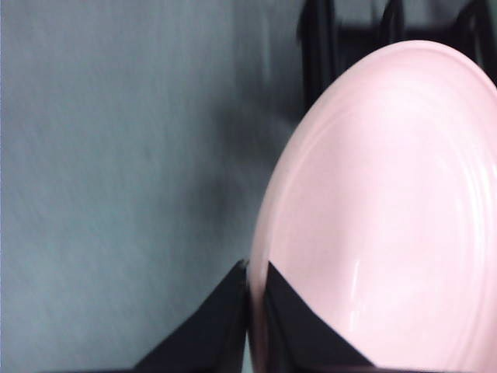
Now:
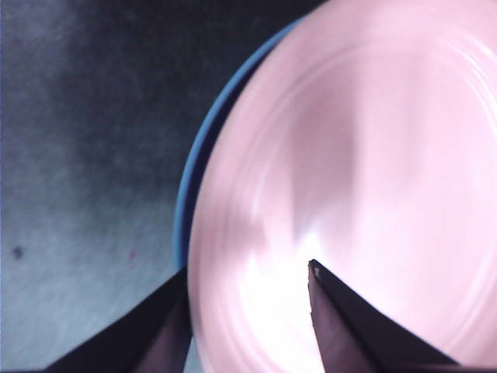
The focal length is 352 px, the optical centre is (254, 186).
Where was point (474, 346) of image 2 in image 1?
out of view
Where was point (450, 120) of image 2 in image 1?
out of view
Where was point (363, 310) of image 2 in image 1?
on the gripper
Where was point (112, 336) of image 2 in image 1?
on the gripper
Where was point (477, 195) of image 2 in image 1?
out of view
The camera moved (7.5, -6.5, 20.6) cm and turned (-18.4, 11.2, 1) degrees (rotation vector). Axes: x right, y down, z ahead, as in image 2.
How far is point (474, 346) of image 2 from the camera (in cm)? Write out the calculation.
Match in image 1: out of view, so can't triangulate
Depth by eye ≈ 17.7 cm
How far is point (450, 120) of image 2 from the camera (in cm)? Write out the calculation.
Match in image 1: out of view, so can't triangulate
Depth by eye ≈ 15.9 cm
